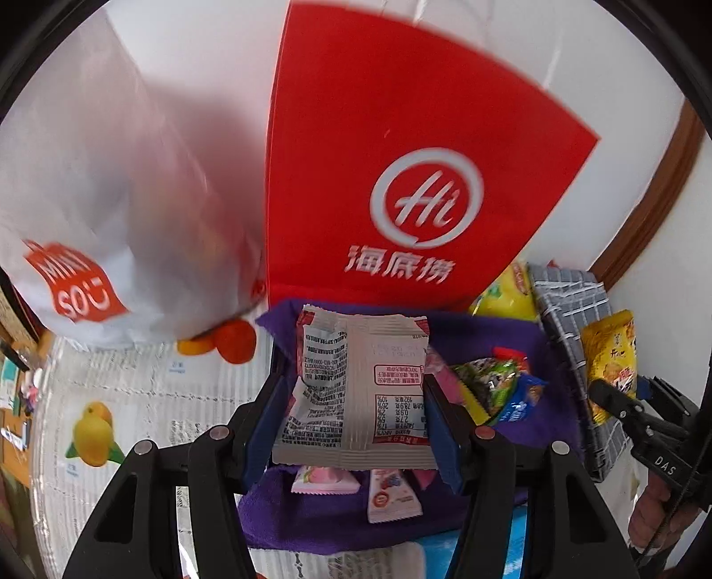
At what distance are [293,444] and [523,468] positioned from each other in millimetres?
82

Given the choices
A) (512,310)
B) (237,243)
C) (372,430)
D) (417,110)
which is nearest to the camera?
(372,430)

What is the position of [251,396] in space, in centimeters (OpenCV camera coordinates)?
(-8.6, 7.6, 21.8)

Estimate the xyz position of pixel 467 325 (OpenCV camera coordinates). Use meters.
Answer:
(0.131, 0.019, 0.287)

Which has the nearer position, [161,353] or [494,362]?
[161,353]

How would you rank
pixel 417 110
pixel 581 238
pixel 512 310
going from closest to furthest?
pixel 417 110 < pixel 512 310 < pixel 581 238

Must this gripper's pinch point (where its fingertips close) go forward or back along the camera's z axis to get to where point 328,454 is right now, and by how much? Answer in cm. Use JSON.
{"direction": "back", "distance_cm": 3.7}

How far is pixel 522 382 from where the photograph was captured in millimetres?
232

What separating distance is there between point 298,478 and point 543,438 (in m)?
0.272

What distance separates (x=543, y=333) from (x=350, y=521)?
327mm

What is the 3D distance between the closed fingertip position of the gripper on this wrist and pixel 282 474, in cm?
9.3

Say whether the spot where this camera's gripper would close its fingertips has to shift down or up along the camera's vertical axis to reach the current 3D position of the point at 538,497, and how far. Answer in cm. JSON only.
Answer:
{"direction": "down", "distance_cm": 1.9}

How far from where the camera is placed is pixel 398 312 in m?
0.266

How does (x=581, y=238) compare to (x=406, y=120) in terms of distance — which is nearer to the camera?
(x=406, y=120)

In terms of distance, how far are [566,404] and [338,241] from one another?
0.316 metres

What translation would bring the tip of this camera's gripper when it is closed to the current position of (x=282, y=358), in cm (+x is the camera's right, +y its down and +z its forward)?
(-5.6, 0.6, 8.6)

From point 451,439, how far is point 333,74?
0.165 meters

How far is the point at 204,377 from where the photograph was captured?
8.48 inches

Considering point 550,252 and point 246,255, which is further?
point 550,252

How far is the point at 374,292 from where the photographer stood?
25.3cm

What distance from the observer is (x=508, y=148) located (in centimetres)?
13.6

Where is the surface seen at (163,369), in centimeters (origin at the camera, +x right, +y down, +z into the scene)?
(-17.4, 5.6, 20.6)

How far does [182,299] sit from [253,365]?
0.294 feet

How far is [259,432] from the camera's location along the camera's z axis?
75 mm

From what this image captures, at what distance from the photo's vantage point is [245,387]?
221mm

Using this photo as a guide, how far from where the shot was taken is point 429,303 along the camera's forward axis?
270mm

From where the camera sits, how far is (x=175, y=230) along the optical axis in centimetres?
14.9
